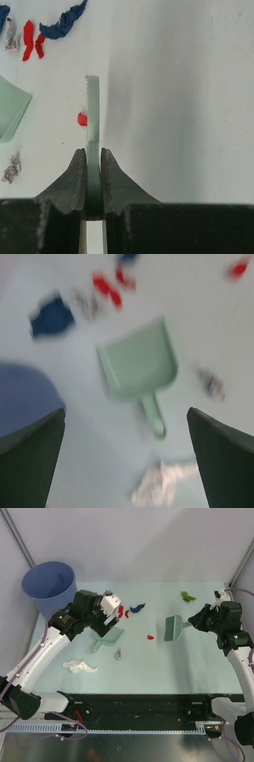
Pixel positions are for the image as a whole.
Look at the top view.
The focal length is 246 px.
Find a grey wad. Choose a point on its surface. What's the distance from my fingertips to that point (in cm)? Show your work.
Where the fingertips would meet: at (94, 154), depth ≈ 14.9 cm
Grey wad: at (11, 169), depth ≈ 49.2 cm
Ahead = object depth - fingertip depth = 49.2 - 14.9 = 34.3 cm
Right of the fingertips ≈ -17.0 cm
Down from the fingertips ≈ 6.9 cm
Total distance = sqrt(ahead^2 + right^2 + down^2) = sqrt(34.3^2 + (-17.0)^2 + 6.9^2) = 38.9 cm
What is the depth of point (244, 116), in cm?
31.4
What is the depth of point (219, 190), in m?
0.318
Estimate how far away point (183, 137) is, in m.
0.348
